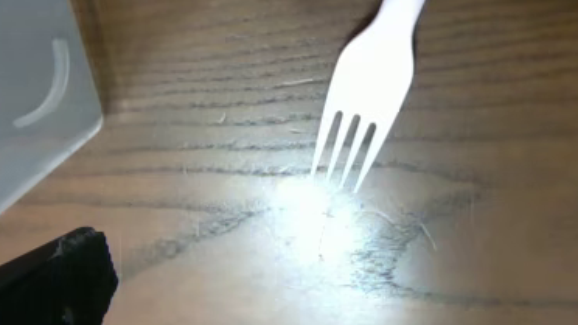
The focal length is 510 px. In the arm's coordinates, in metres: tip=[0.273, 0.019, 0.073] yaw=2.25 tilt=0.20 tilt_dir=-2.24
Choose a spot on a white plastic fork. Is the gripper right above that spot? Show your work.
White plastic fork: pixel (375, 64)
Spot straight below the gripper: (357, 133)
Gap right in the image: about 0.007 m
Gap up in the image: about 0.026 m
Image right, in the arm's axes = (cos(yaw), sin(yaw)) = (cos(2.25), sin(2.25)) = (-0.628, 0.778)
Image up, in the arm's axes = (-sin(yaw), cos(yaw)) = (-0.778, -0.628)
Move = gap right * image right + gap up * image up = 0.007 * (-0.628, 0.778) + 0.026 * (-0.778, -0.628) = (-0.025, -0.011) m
New position = tip + move = (0.273, 0.019) + (-0.025, -0.011) = (0.248, 0.008) m
Length of the move = sqrt((-0.025)^2 + (-0.011)^2) = 0.027 m
Lined up (within 0.02 m)? 0.027 >= 0.02, so no
